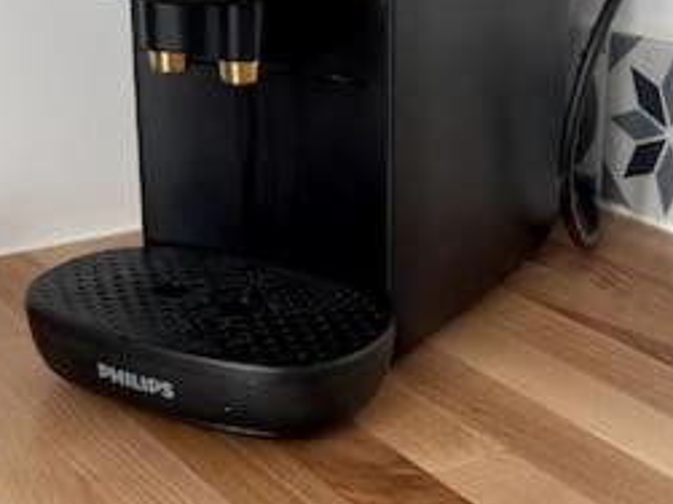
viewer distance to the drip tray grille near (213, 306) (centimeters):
95.0
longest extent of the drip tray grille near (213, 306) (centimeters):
15.1
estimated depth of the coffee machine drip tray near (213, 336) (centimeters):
92.2
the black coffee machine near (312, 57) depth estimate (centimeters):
95.4
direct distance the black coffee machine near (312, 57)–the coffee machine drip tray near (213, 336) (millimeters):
126
